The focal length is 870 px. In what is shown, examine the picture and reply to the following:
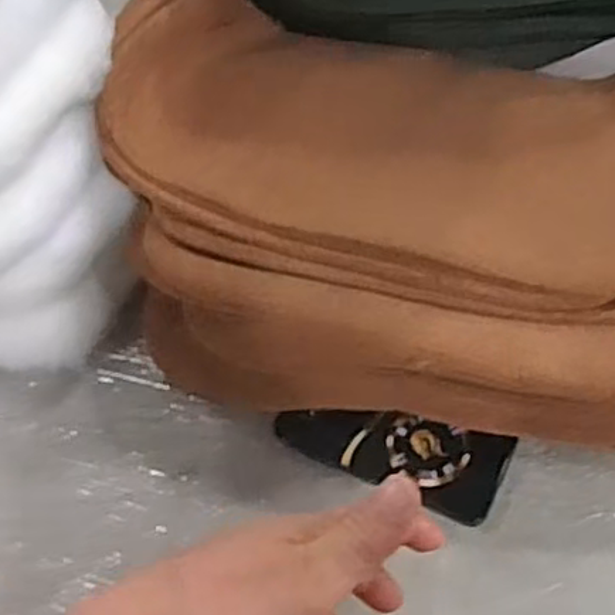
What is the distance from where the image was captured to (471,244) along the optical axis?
0.604 metres

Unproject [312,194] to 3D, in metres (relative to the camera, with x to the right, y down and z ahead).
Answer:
(0.006, -0.084, 0.643)

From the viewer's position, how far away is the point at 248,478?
63.8cm

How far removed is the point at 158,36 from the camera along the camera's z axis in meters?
0.641

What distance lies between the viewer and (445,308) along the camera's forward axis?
552 mm

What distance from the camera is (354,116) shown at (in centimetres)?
67.4

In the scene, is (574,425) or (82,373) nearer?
(574,425)

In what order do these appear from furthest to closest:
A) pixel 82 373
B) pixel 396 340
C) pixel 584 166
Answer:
pixel 82 373
pixel 584 166
pixel 396 340

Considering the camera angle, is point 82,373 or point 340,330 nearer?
point 340,330

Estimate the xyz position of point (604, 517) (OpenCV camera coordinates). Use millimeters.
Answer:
(206, 145, 583)

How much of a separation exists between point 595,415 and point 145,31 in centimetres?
41.1

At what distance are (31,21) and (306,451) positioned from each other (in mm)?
342

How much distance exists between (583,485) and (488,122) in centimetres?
28.0

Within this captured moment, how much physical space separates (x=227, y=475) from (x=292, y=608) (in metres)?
0.308

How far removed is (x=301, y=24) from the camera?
73.1 centimetres

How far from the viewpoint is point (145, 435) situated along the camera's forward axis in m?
0.656

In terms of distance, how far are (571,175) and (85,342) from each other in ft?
1.243

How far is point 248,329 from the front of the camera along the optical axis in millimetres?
587

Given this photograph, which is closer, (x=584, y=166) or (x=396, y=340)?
(x=396, y=340)

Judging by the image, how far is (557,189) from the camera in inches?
23.75

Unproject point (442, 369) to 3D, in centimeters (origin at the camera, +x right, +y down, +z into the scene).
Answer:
(8.6, 3.8, 53.9)

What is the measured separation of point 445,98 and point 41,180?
0.307m

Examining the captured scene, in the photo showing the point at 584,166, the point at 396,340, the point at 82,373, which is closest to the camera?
the point at 396,340
